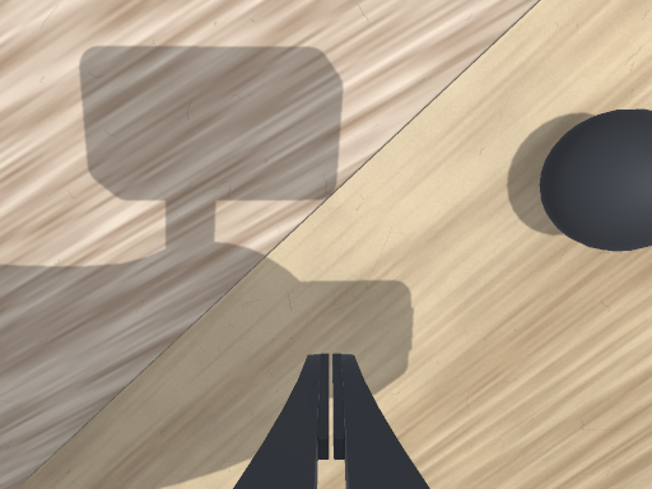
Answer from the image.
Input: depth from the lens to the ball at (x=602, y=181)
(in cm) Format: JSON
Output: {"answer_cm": 10.6}
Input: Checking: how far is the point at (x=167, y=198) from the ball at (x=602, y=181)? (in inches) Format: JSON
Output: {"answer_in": 5.0}
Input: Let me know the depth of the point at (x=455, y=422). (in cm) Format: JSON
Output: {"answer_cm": 16.8}
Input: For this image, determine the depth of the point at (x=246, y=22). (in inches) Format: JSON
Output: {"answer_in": 5.0}
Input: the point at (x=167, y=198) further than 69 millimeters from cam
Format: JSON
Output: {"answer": true}
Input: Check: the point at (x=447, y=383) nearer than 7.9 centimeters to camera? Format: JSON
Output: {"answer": false}
